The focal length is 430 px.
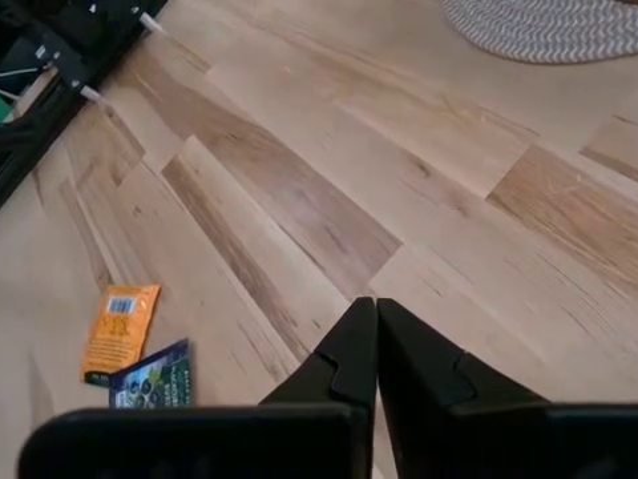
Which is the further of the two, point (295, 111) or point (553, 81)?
point (295, 111)

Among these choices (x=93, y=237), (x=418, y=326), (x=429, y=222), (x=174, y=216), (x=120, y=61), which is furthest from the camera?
(x=120, y=61)

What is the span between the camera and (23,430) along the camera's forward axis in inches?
13.76

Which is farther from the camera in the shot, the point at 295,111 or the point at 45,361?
the point at 45,361

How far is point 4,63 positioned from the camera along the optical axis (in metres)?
0.785

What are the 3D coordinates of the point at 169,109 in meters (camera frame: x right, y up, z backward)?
(-0.142, 0.123, -0.416)

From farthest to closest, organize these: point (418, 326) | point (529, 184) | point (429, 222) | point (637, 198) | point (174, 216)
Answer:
point (174, 216) > point (429, 222) > point (529, 184) > point (637, 198) > point (418, 326)

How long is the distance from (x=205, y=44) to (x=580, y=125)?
35.3cm

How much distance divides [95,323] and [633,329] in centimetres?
35.1

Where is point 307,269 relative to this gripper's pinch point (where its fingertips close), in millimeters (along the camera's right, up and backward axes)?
(-22, 1, -153)

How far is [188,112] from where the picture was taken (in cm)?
39.6

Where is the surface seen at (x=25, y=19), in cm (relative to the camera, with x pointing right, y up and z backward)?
(-29.9, 22.5, -45.1)

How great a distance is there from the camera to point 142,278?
342 mm

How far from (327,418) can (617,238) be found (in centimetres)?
19.5

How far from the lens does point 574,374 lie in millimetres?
170

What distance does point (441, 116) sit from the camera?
25.1cm

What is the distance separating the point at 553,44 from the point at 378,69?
0.361 feet

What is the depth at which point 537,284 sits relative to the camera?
7.50 inches

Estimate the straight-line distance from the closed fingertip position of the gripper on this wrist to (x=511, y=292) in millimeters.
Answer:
114

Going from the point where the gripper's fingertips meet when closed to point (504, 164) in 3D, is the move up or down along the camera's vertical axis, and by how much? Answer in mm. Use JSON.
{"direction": "up", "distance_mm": 58}

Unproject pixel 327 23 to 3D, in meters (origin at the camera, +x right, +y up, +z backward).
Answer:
(0.007, 0.171, -0.340)

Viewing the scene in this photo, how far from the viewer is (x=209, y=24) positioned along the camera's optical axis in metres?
0.437

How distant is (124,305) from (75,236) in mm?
132

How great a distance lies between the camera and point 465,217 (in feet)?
0.722

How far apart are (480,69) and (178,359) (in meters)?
0.261

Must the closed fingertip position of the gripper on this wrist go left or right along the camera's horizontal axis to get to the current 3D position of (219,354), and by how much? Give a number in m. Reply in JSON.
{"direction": "left", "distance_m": 0.078}

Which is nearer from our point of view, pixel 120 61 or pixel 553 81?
pixel 553 81
